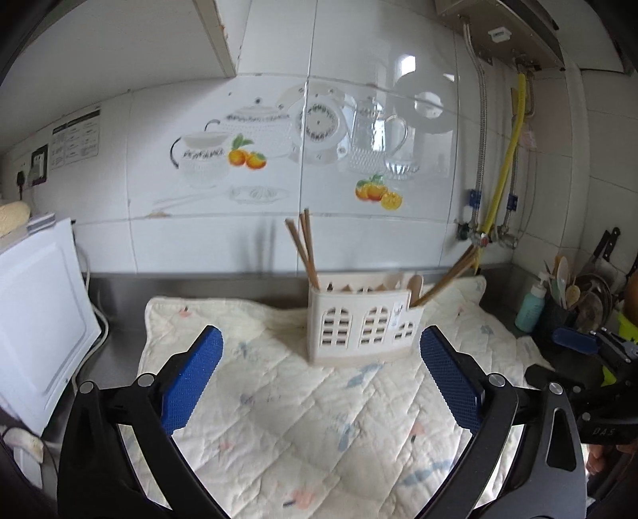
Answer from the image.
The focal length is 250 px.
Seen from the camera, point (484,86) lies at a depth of 33.7 centimetres.
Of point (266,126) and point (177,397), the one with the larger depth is point (266,126).
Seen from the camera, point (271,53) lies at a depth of 30.8 centimetres.
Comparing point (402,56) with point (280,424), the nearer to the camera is point (280,424).
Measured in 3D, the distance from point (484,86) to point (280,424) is 70.8 centimetres.
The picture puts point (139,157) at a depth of 31.9 centimetres.
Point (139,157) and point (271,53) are 29.4 centimetres apart.
